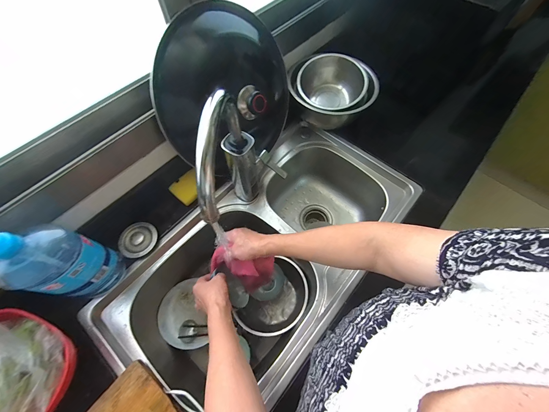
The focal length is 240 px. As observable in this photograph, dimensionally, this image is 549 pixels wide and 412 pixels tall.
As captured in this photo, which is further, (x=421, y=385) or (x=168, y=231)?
(x=168, y=231)

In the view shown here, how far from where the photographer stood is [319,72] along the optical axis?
0.723m

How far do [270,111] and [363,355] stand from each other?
1.867ft

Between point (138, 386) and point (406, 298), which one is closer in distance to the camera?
point (406, 298)

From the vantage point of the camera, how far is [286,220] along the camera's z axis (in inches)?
32.15

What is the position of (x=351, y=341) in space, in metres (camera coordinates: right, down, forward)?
(0.090, 0.158, 0.283)

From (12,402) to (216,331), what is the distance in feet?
0.932

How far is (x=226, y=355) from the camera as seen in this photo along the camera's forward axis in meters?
0.372

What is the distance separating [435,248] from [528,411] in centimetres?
16.2

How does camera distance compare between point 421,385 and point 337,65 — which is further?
point 337,65

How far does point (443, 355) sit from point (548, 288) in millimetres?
88

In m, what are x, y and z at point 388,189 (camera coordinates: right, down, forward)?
(0.321, -0.047, 0.680)

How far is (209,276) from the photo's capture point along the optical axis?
57.3cm

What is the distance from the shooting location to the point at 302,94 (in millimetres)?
672

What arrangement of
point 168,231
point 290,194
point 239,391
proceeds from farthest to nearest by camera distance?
point 290,194 → point 168,231 → point 239,391

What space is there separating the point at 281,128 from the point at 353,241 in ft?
1.366

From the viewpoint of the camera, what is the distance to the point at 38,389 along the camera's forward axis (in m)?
0.353

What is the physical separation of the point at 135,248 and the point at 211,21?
20.32 inches

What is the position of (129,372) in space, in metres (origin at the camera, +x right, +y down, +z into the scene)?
(-0.263, 0.302, 0.440)

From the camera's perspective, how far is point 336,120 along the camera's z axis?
2.295ft

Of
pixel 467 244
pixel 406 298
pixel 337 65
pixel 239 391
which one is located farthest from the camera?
pixel 337 65

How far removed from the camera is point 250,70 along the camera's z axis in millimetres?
576

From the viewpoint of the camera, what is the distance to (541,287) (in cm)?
17.5
